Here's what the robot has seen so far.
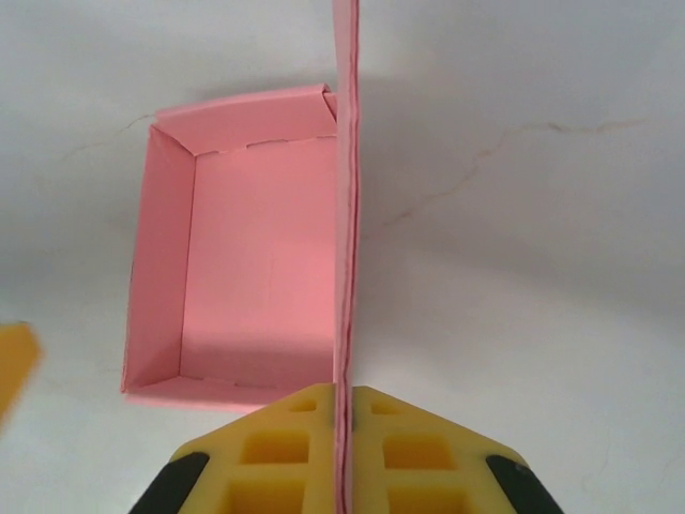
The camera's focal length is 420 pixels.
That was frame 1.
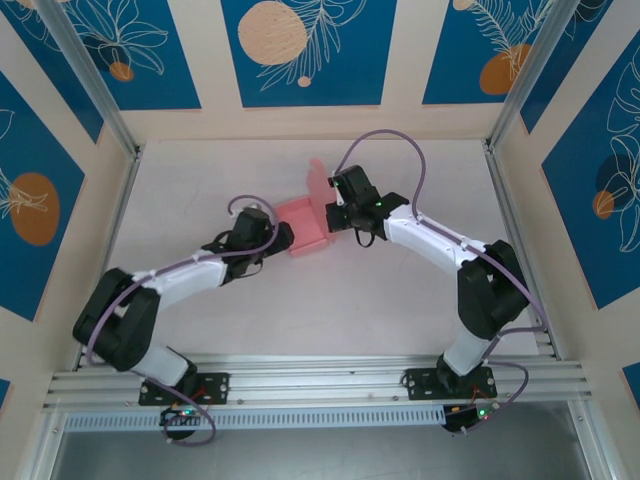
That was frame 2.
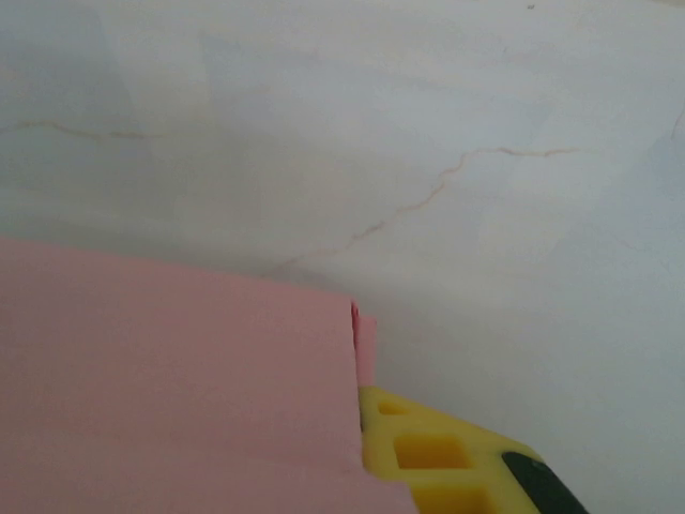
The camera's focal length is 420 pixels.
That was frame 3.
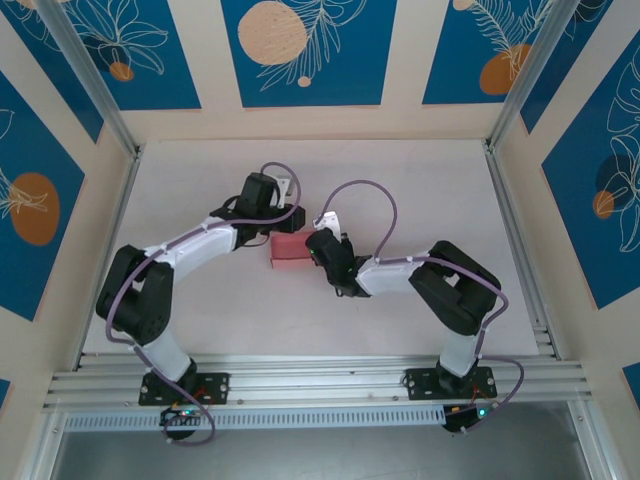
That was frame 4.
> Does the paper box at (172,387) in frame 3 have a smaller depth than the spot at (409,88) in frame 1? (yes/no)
yes
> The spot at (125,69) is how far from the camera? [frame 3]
around 0.247 m
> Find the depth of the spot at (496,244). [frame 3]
around 0.202 m
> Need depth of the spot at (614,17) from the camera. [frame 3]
around 0.334 m
